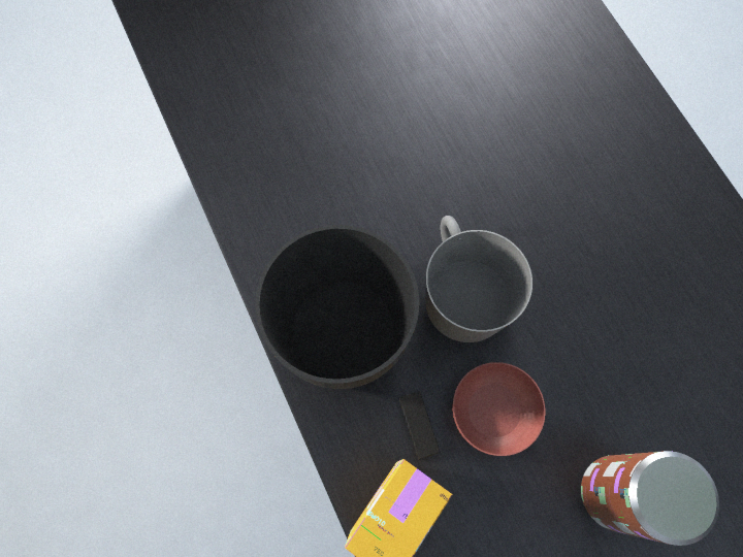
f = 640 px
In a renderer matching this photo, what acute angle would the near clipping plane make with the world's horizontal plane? 17°
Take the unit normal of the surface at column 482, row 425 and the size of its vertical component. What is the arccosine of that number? 1°
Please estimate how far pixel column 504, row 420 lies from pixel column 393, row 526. 193 millimetres
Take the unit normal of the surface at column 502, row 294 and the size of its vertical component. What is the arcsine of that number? 89°
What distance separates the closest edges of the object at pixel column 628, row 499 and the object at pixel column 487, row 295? 142 millimetres
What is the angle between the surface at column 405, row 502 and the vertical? 90°
